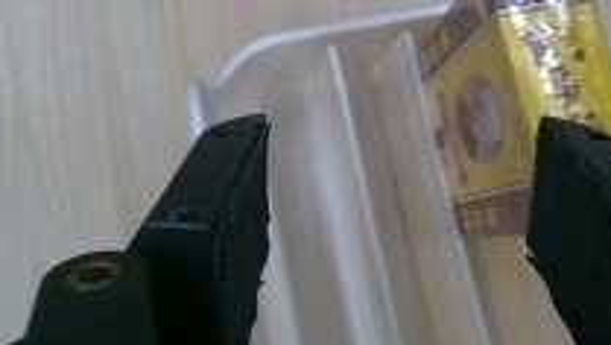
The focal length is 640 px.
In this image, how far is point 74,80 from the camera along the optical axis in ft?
0.810

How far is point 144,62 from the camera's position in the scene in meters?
0.249

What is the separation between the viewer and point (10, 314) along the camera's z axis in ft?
0.773

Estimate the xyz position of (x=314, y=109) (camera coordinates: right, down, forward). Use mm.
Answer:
(4, -25, 251)

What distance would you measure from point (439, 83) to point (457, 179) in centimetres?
2.7

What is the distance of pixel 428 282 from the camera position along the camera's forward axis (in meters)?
0.245

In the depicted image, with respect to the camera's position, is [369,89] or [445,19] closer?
[445,19]

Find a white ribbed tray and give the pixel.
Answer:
(276, 59)

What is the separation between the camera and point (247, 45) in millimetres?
248

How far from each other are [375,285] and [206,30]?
0.120 metres

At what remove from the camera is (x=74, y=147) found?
0.800 ft

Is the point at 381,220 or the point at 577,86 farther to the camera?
the point at 381,220

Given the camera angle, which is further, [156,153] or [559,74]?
[156,153]

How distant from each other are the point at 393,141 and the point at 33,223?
0.138 meters

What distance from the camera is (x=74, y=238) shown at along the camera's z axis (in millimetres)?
240

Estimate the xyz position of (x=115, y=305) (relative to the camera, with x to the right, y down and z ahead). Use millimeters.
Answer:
(-19, 13, 65)

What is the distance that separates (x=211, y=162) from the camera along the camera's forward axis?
0.087 metres

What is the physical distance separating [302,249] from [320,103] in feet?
0.188
